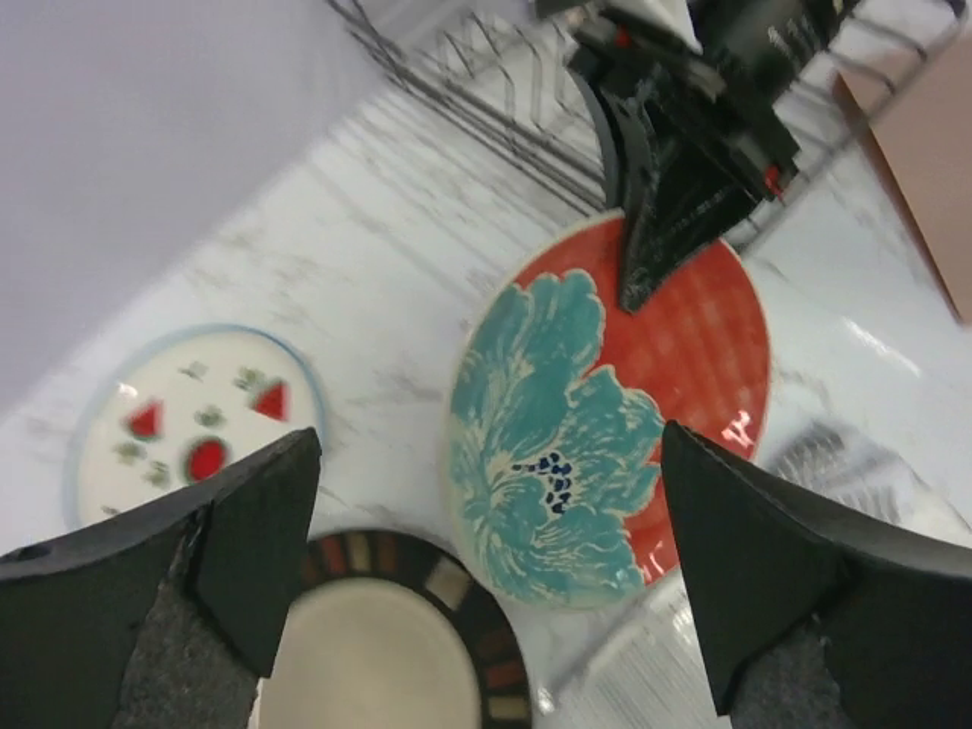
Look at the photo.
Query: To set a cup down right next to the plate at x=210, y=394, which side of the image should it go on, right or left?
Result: left
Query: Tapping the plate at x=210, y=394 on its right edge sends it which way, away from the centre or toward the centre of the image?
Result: away from the centre
